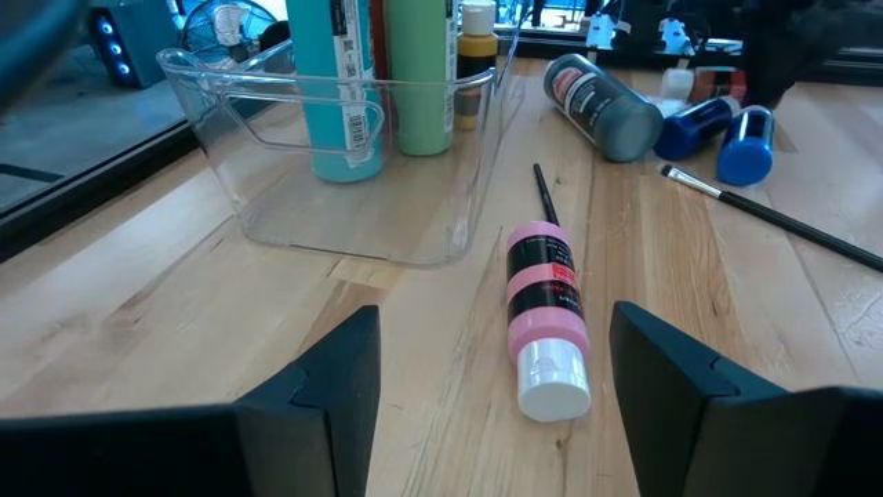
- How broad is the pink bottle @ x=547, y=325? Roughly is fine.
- 3 centimeters.
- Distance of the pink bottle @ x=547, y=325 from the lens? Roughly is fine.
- 18 centimeters.
